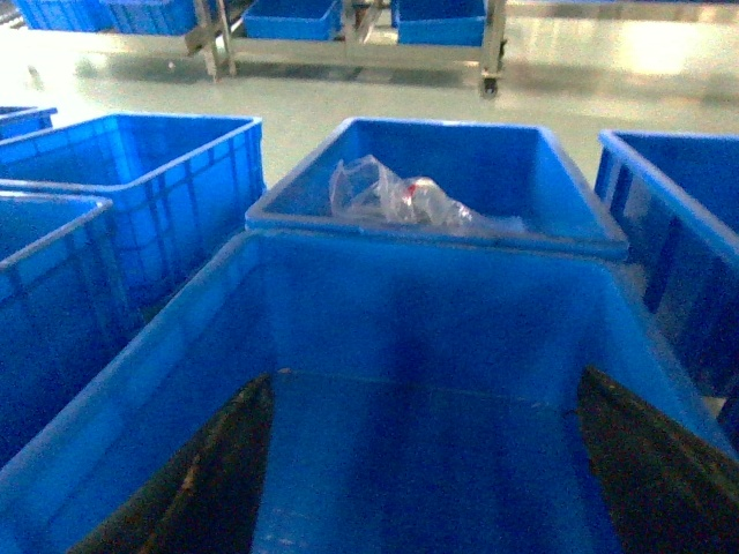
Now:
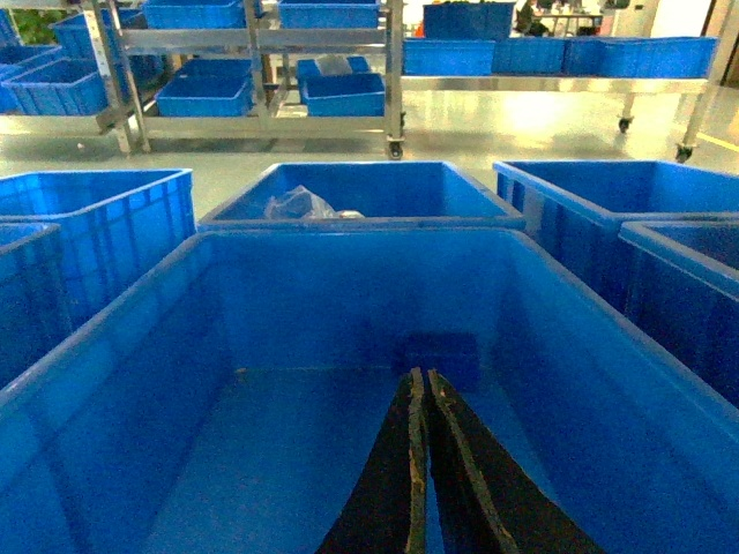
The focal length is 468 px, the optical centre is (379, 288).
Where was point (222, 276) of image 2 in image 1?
[267, 278]
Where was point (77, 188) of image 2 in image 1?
[152, 132]
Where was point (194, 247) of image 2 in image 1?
[235, 254]
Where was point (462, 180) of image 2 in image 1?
[558, 163]
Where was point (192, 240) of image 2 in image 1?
[233, 244]
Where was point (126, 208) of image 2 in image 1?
[187, 171]
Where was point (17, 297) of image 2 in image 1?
[66, 283]
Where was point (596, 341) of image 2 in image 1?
hidden
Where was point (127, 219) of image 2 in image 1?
[188, 183]
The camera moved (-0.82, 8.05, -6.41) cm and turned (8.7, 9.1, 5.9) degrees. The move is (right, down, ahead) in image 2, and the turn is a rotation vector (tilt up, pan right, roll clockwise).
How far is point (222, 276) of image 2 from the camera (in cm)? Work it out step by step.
Same point in image 1: (267, 278)
Lens distortion: small
Corrected for the turn = (267, 278) rotated by (-8.7, -9.1, -5.9) degrees = (186, 367)
Parallax in y = 367 − 276 = 91 px
Pixels from centre = 367 − 288 = 79 px
Depth = (focal length × move down − pixels from centre × move ahead) ÷ parallax = (468 × 8.05 − 79 × (-6.41)) ÷ 91 = (3767.4 − (-506.39)) ÷ 91 = 4273.79 ÷ 91 = 47.0 cm
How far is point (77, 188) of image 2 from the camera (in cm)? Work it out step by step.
Same point in image 1: (152, 132)
Lens distortion: small
Corrected for the turn = (152, 132) rotated by (-8.7, -9.1, -5.9) degrees = (50, 226)
Parallax in y = 226 − 188 = 38 px
Pixels from centre = 226 − 288 = -62 px
Depth = (focal length × move down − pixels from centre × move ahead) ÷ parallax = (468 × 8.05 − (-62) × (-6.41)) ÷ 38 = (3767.4 − 397.42) ÷ 38 = 3369.98 ÷ 38 = 88.7 cm
